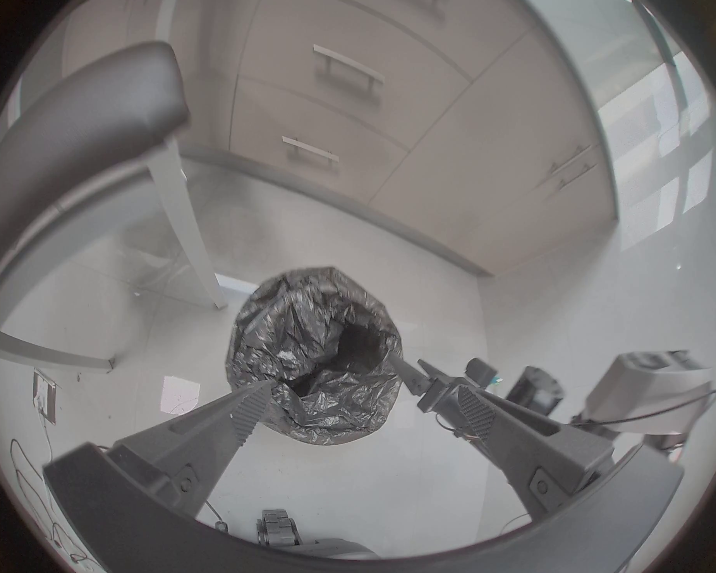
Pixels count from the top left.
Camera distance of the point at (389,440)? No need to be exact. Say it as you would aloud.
Twenty inches.

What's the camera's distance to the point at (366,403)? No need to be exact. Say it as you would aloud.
Eleven inches.

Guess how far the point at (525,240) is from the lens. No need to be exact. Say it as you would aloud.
Twenty-six inches.

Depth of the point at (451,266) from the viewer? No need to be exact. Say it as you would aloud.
Thirty-eight inches.

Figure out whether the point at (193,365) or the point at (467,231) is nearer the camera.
The point at (193,365).

